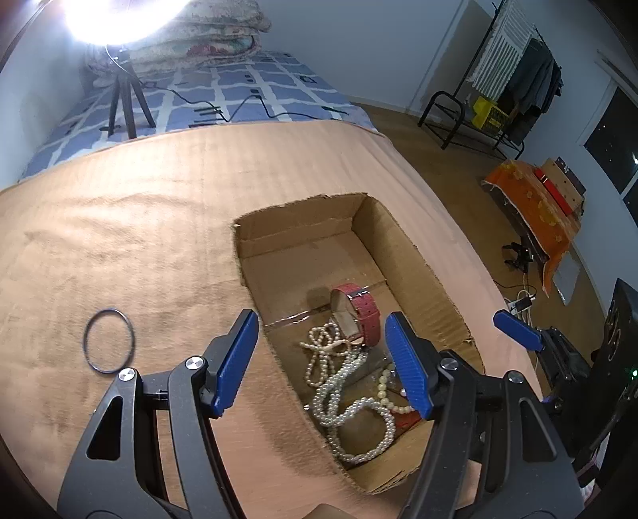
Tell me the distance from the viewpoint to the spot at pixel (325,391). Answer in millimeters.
It's about 186 mm away.
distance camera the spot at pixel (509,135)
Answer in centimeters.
I'd say 158.1 cm.
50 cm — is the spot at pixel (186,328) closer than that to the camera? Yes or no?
Yes
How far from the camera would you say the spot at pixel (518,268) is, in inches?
It's about 35.7 in away.
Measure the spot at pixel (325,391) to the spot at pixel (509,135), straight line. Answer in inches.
approx 101.1 in
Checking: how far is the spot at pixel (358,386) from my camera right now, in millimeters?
About 203 mm.
